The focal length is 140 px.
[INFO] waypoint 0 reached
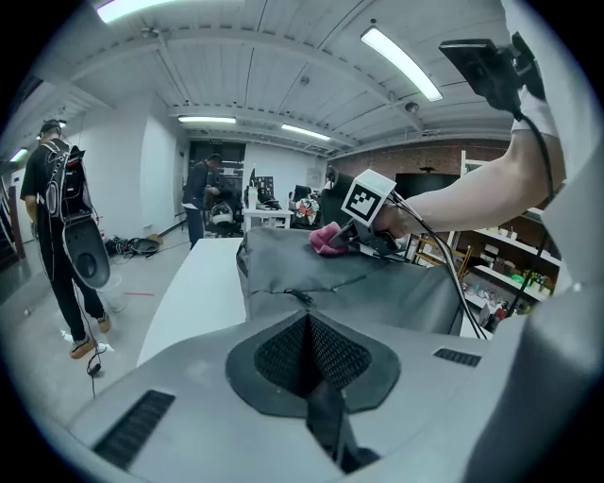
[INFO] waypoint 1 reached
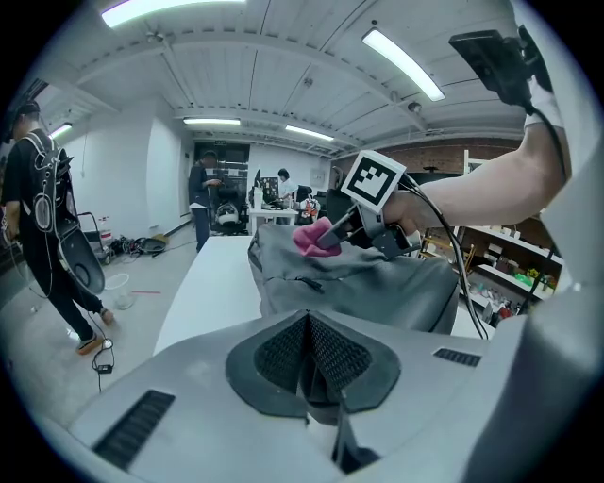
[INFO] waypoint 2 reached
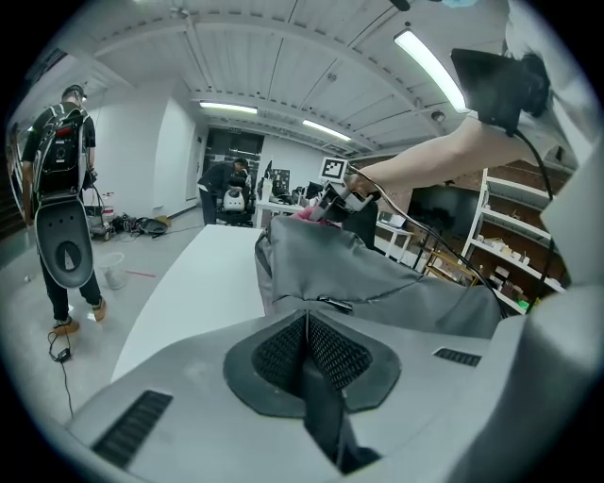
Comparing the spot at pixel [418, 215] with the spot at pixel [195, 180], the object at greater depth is the spot at pixel [195, 180].
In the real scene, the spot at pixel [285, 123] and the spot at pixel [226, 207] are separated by 3.11 m, point to point.
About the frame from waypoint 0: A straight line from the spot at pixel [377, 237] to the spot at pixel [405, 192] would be 2.81 m long.
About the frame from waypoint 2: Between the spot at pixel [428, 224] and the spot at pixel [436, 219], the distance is 0.16 m.
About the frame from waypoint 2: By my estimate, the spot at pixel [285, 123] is 3.22 m from the camera.
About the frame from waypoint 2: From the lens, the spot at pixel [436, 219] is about 1.90 m away.
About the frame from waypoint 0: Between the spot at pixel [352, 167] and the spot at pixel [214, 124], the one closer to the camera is the spot at pixel [214, 124].
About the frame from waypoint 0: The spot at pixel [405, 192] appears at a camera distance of 2.29 m.
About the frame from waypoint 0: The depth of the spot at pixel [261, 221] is 2.70 m.
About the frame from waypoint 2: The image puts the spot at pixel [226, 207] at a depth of 1.84 m.
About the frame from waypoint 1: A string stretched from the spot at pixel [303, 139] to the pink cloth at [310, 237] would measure 4.58 m.
